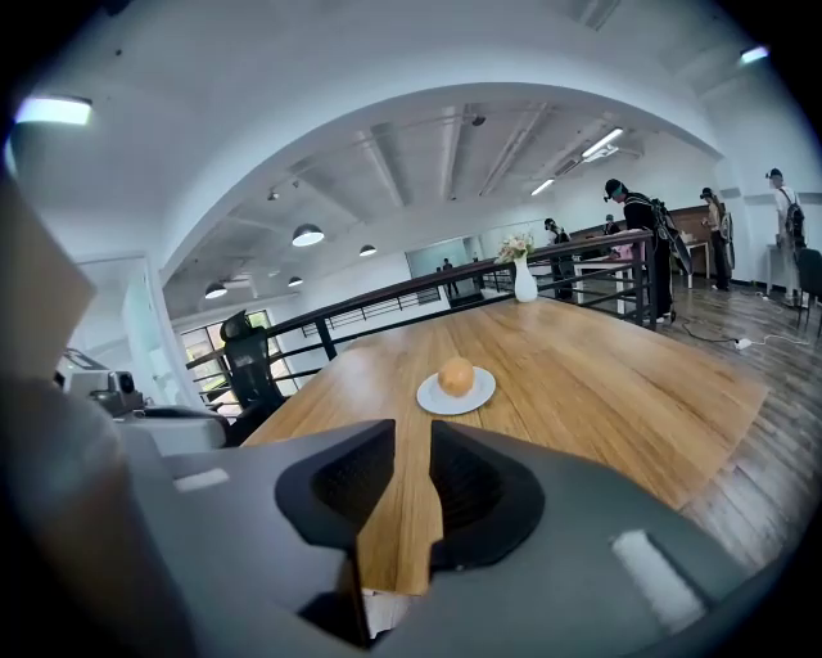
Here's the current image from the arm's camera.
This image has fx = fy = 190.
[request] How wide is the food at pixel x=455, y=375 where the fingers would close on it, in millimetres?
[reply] 69
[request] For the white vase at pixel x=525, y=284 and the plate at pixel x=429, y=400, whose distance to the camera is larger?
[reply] white vase
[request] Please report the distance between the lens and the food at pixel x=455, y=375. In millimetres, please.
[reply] 331
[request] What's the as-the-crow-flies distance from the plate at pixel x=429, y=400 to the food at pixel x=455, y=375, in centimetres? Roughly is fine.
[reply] 7
